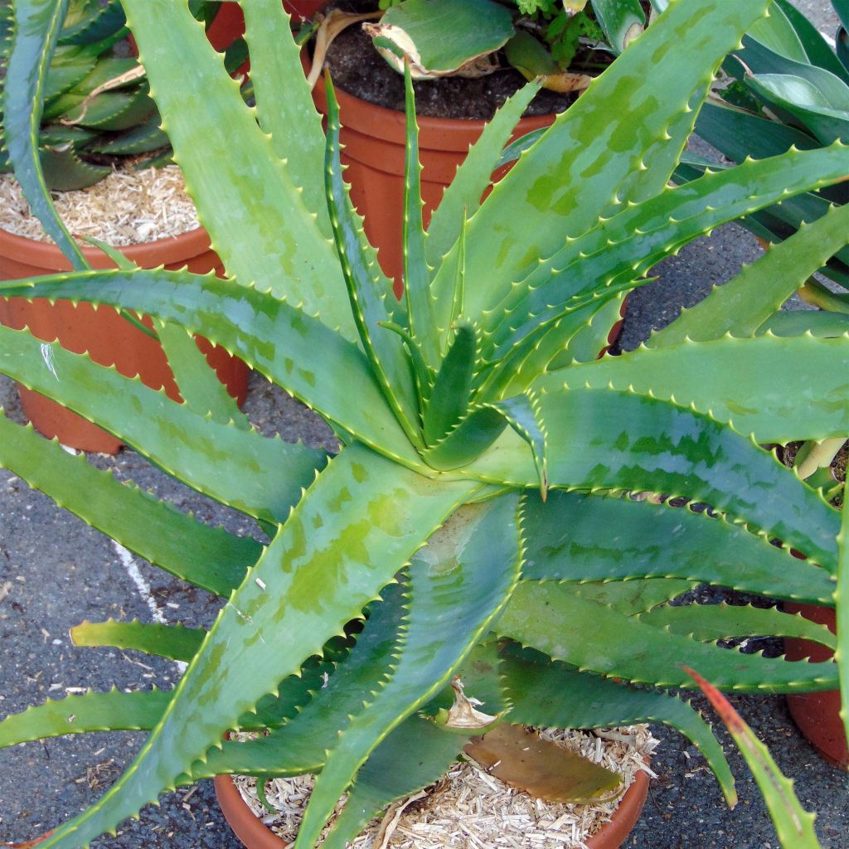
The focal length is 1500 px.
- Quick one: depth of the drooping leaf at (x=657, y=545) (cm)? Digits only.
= 101.5
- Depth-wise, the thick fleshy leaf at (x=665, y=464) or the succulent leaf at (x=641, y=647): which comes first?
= thick fleshy leaf
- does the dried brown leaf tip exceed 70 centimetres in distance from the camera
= yep
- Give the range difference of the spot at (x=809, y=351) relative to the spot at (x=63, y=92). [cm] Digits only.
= -80.8
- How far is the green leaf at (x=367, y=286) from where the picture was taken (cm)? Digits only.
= 95.7
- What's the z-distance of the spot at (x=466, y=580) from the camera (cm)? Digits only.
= 99.5
